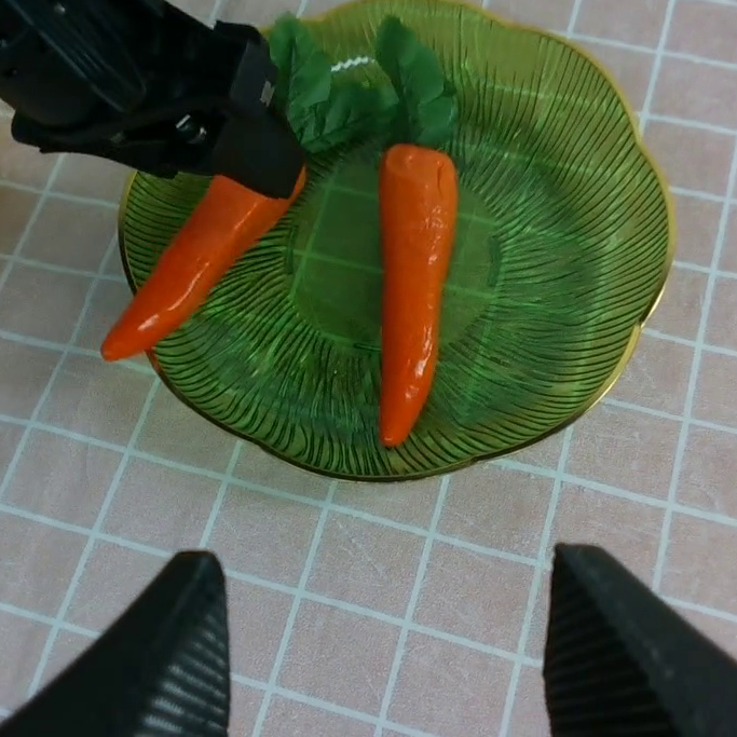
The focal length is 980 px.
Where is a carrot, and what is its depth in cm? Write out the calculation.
Location: (236, 215)
Edge pixels: (174, 237), (220, 277)
Span in pixels = sqrt((220 - 174)^2 + (277 - 237)^2) = 61 px
Physical span ≈ 2.6 cm
Depth = focal length * physical span / span in pixels = 980 * 2.6 / 61 = 41.8 cm
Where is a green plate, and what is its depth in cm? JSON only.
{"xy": [568, 222], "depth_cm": 47.8}
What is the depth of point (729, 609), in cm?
41.0
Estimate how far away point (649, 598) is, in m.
0.097
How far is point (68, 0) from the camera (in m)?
0.296
